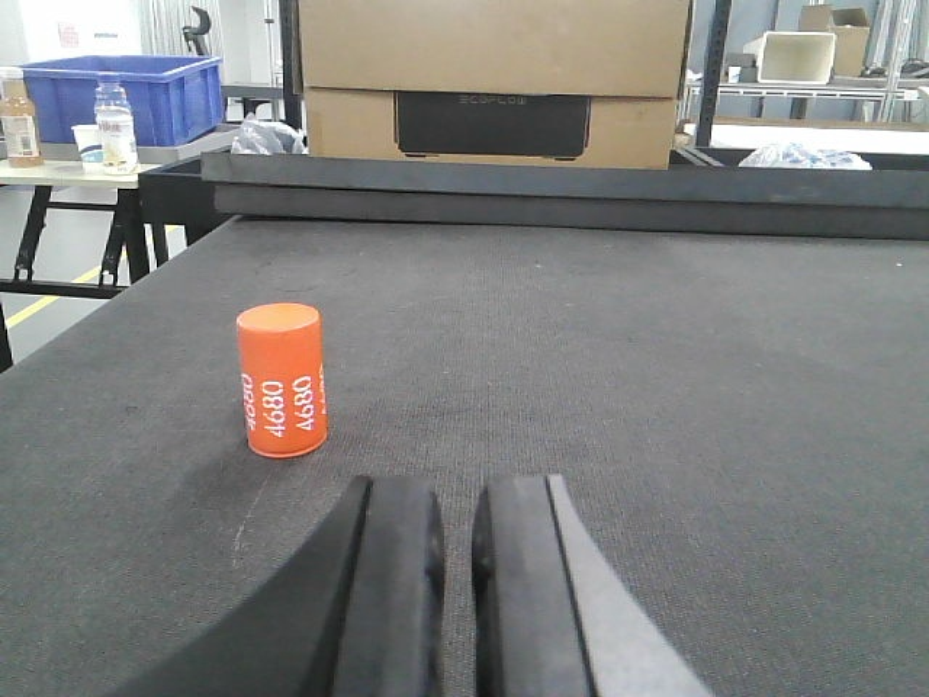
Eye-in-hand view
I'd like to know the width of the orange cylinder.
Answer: 44 mm.
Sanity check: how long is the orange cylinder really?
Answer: 90 mm.
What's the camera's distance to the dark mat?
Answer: 522 mm.
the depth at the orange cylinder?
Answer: 396 mm.
